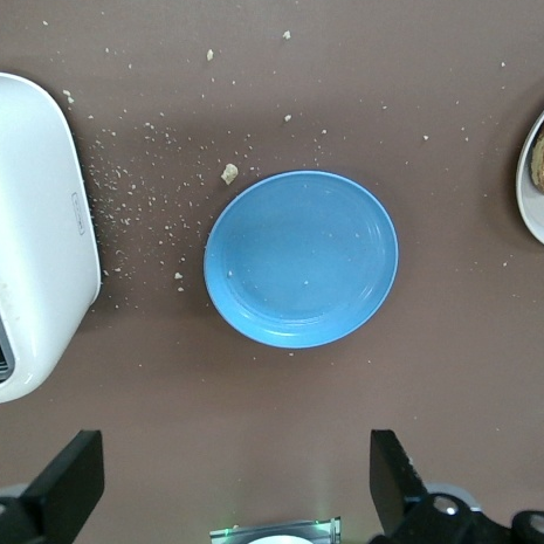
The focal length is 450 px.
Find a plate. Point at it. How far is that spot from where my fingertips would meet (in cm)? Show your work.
Where the fingertips would meet: pixel (238, 439), depth ≈ 16.4 cm
Plate: pixel (301, 260), depth ≈ 47.8 cm
Ahead = object depth - fingertip depth = 47.8 - 16.4 = 31.4 cm
Right of the fingertips ≈ 4.6 cm
Down from the fingertips ≈ -7.1 cm
Total distance = sqrt(ahead^2 + right^2 + down^2) = sqrt(31.4^2 + 4.6^2 + (-7.1)^2) = 32.5 cm
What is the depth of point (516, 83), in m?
0.424
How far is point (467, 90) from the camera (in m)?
0.423
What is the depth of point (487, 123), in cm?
43.7
